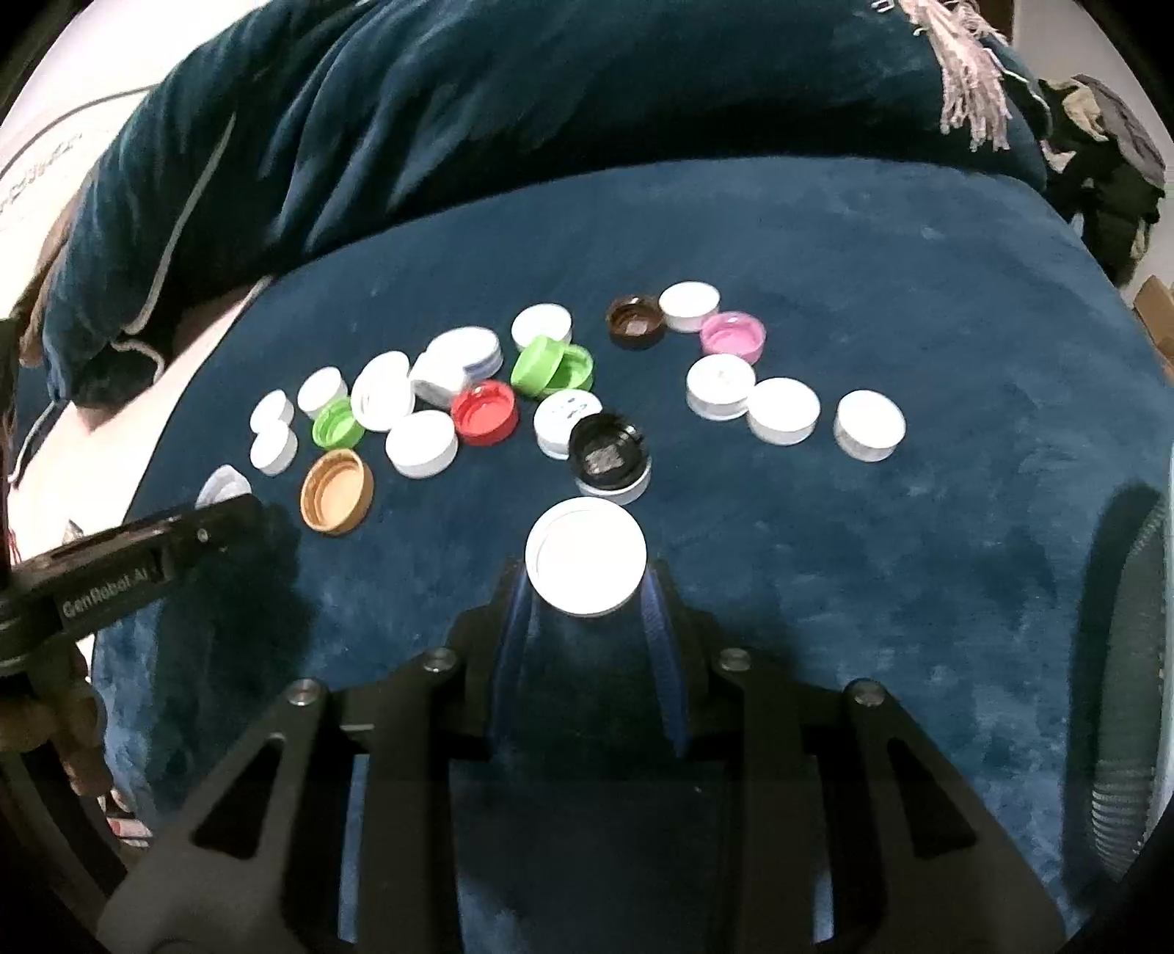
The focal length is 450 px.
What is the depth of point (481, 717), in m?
0.068
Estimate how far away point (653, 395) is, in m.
0.196
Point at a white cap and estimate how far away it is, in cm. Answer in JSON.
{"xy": [585, 555], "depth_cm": 11.4}
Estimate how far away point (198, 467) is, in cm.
23.0
